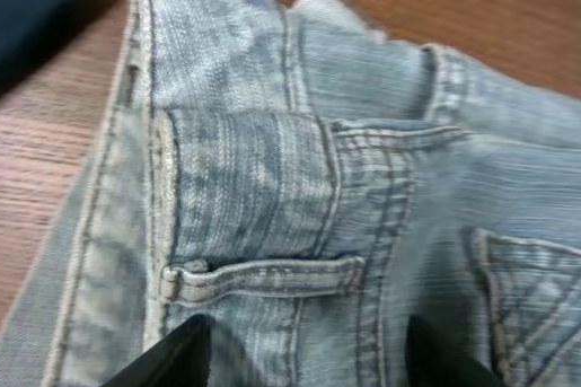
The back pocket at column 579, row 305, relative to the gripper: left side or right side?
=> Right for the back pocket at column 579, row 305.
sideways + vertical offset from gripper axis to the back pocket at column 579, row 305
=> The gripper should go 11.1 cm right and 3.0 cm down.
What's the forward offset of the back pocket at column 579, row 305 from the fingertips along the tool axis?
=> 4.5 cm along the approach axis.
